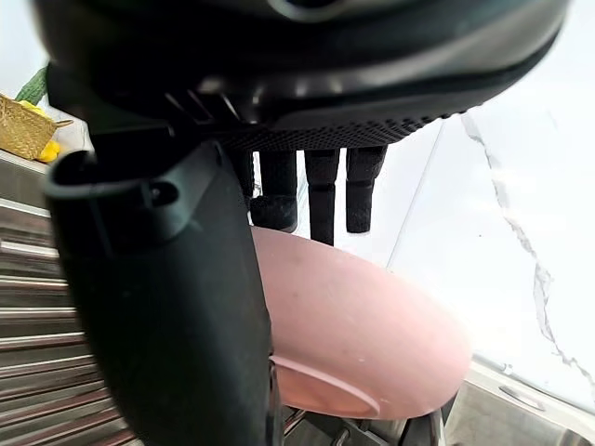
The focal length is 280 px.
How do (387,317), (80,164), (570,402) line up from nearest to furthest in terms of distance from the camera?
(80,164) < (387,317) < (570,402)

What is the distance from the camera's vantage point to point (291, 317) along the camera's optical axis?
0.269ft

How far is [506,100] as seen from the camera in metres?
0.377

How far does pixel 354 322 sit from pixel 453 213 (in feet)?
1.120

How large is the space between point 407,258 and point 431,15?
1.213 ft

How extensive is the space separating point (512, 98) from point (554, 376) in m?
0.344

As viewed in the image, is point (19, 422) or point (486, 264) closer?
point (19, 422)

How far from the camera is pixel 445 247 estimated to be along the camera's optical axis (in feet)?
1.198

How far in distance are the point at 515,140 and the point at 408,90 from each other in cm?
41.5

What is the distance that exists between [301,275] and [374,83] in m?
0.055

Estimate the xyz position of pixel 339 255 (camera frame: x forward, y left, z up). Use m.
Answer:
(0.087, -0.011, -0.009)

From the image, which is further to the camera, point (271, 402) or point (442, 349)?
point (442, 349)

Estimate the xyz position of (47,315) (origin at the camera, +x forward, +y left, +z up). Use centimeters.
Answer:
(17.7, 16.5, -5.7)

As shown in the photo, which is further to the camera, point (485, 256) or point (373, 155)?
point (485, 256)

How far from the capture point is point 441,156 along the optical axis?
1.288ft

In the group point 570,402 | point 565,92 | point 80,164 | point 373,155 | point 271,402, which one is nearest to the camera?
point 80,164

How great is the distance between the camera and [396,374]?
0.094 meters

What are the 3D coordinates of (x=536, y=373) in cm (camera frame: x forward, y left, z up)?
(30.3, -25.5, -16.2)

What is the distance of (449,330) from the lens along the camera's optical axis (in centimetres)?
10.1

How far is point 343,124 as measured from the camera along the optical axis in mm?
63

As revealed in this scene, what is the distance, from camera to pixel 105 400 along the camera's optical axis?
0.531 feet

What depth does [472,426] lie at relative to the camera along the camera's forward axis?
7.18 inches

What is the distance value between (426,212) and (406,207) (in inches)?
1.03
